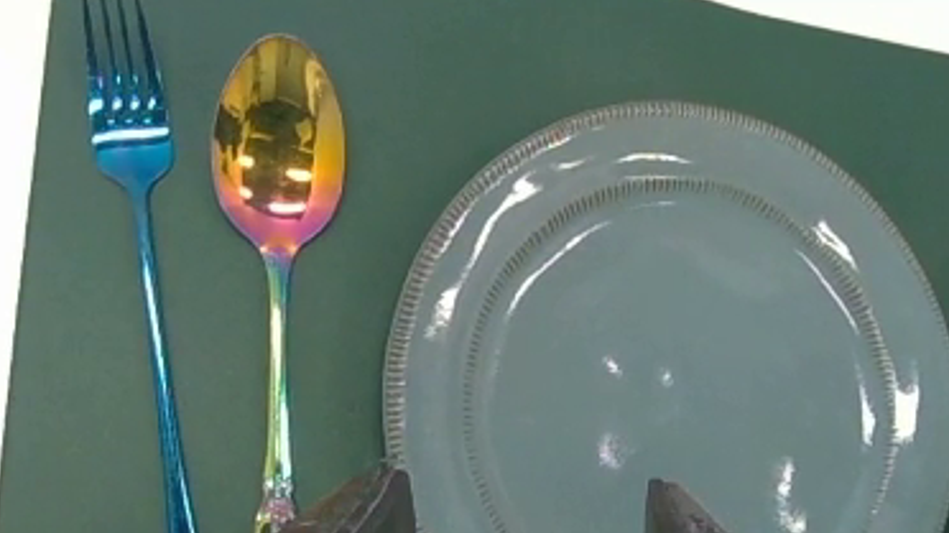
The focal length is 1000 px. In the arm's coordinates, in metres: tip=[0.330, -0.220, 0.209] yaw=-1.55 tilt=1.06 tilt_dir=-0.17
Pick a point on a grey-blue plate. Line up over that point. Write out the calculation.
Grey-blue plate: pixel (662, 292)
Going straight down, the gripper lands at: (366, 508)
Error right in the image ≈ 0.104 m
Error up in the image ≈ 0.080 m
Image right, in the arm's axes = (cos(yaw), sin(yaw)) = (cos(-1.55), sin(-1.55)) = (0.021, -1.000)
Image up, in the arm's axes = (-sin(yaw), cos(yaw)) = (1.000, 0.021)
Move = error right × image right + error up × image up = 0.104 × (0.021, -1.000) + 0.080 × (1.000, 0.021) = (0.082, -0.102) m
New position = tip + move = (0.330, -0.220) + (0.082, -0.102) = (0.412, -0.322) m
Length of the move = √(0.082² + (-0.102)²) = 0.131 m
Lined up already (within 0.02 m)? 0.131 ≥ 0.02, so no
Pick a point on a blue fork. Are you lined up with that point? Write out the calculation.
Blue fork: pixel (128, 121)
Going straight down, the gripper lands at: (366, 508)
Error right in the image ≈ -0.080 m
Error up in the image ≈ 0.123 m
Image right, in the arm's axes = (cos(yaw), sin(yaw)) = (cos(-1.55), sin(-1.55)) = (0.021, -1.000)
Image up, in the arm's axes = (-sin(yaw), cos(yaw)) = (1.000, 0.021)
Move = error right × image right + error up × image up = -0.080 × (0.021, -1.000) + 0.123 × (1.000, 0.021) = (0.121, 0.083) m
New position = tip + move = (0.330, -0.220) + (0.121, 0.083) = (0.451, -0.137) m
Length of the move = √(0.121² + 0.083²) = 0.147 m
Lined up (within 0.02 m)? 0.147 ≥ 0.02, so no
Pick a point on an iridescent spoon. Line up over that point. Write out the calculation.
Iridescent spoon: pixel (276, 138)
Going straight down, the gripper lands at: (366, 508)
Error right in the image ≈ -0.035 m
Error up in the image ≈ 0.115 m
Image right, in the arm's axes = (cos(yaw), sin(yaw)) = (cos(-1.55), sin(-1.55)) = (0.021, -1.000)
Image up, in the arm's axes = (-sin(yaw), cos(yaw)) = (1.000, 0.021)
Move = error right × image right + error up × image up = -0.035 × (0.021, -1.000) + 0.115 × (1.000, 0.021) = (0.114, 0.037) m
New position = tip + move = (0.330, -0.220) + (0.114, 0.037) = (0.444, -0.183) m
Length of the move = √(0.114² + 0.037²) = 0.120 m
Lined up already (within 0.02 m)? 0.120 ≥ 0.02, so no
